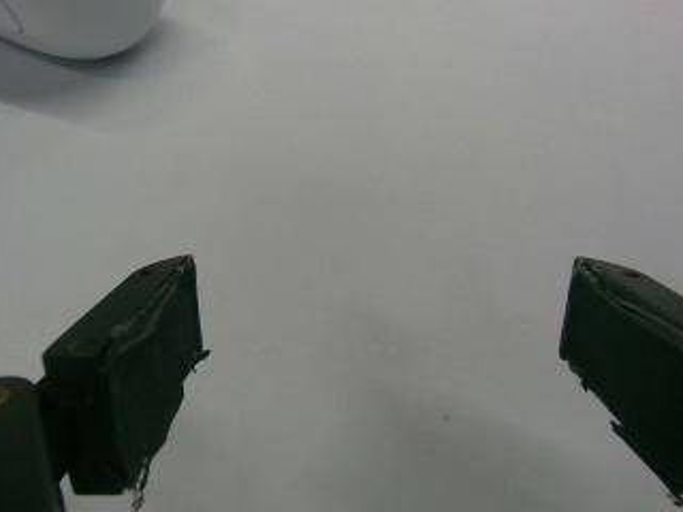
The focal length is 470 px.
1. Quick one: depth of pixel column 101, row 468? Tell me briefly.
Estimated at 6.7 cm.
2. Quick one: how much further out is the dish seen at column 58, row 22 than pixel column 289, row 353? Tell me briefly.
By about 4.1 cm.
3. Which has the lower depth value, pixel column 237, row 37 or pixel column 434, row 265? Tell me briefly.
Closer: pixel column 434, row 265
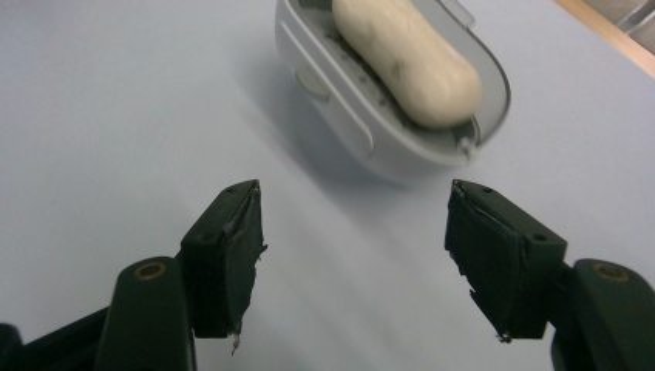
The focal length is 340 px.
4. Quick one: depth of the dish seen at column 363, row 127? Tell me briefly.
Estimated at 13.7 cm.
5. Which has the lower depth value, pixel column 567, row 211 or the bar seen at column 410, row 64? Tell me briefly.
Closer: the bar seen at column 410, row 64
